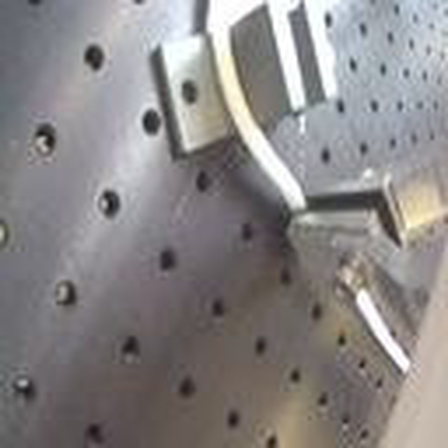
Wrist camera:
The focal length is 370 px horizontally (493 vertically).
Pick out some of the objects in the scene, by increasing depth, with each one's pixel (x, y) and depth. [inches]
1. silver metal bracket: [285, 61]; 4.6 in
2. white curved tube: [257, 145]; 5.3 in
3. white curved tube: [365, 306]; 7.2 in

